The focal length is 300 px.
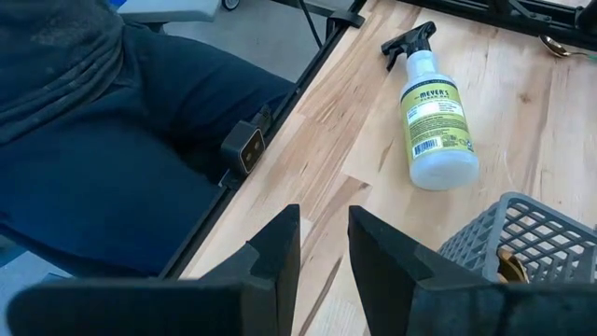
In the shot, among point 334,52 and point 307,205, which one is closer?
point 307,205

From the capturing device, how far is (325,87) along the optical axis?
43.8cm

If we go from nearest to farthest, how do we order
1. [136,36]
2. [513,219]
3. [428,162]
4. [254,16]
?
[513,219]
[428,162]
[136,36]
[254,16]

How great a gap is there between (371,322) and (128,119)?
549mm

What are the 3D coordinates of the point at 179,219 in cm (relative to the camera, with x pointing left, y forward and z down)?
(18.4, 47.3, 8.2)

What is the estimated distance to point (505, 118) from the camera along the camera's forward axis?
40.5cm

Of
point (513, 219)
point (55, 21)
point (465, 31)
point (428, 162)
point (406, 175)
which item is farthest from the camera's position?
point (465, 31)

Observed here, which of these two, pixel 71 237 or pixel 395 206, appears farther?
pixel 71 237

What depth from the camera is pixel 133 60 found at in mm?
547

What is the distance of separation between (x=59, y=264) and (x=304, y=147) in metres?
0.48

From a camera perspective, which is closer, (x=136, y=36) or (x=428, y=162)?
(x=428, y=162)

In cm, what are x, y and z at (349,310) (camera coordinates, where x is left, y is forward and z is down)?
(-4.9, 28.8, 13.6)

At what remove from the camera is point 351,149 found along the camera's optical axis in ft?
1.25

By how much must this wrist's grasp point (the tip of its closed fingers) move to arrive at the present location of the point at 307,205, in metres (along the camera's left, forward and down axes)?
(0.000, 0.235, 0.025)

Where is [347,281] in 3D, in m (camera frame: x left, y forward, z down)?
(-0.049, 0.302, 0.114)

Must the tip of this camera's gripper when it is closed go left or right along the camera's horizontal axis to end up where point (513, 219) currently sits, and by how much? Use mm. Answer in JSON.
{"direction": "right", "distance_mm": 146}

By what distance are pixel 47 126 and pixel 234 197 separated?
329 millimetres

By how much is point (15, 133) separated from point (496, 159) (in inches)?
25.39

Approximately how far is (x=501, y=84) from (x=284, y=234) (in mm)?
485

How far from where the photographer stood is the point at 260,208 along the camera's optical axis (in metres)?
0.34

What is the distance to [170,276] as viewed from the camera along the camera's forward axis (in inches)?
11.99

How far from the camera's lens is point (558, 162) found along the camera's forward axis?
368mm

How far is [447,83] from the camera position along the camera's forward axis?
34.7 centimetres

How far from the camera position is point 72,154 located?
0.46 metres

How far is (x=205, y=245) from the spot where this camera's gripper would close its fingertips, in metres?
0.25

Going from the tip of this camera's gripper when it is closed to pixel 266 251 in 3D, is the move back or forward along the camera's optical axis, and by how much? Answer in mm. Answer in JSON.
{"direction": "back", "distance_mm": 39}

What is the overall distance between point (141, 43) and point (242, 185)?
407 mm
